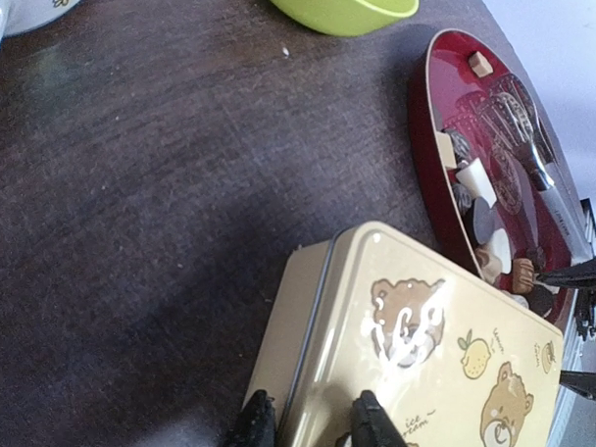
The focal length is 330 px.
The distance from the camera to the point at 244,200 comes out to 14.4 cm.
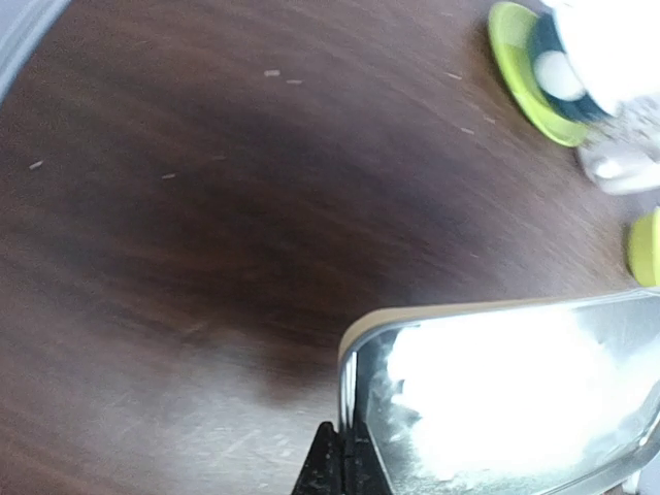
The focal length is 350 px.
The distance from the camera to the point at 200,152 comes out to 15.7 cm.
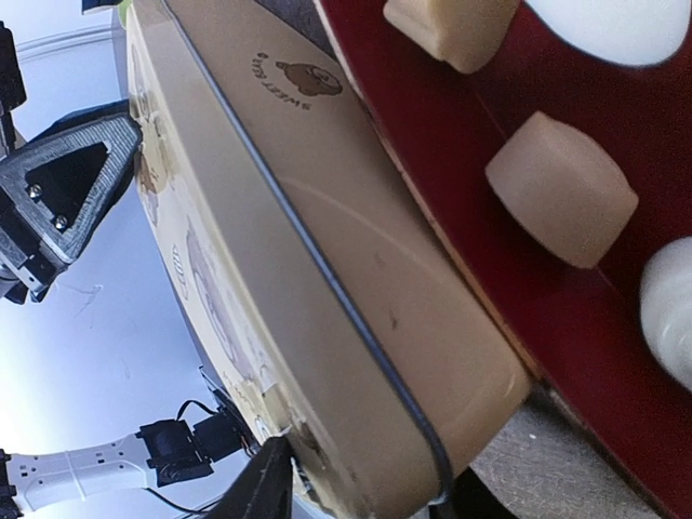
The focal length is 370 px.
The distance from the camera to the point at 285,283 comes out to 5.9 cm.
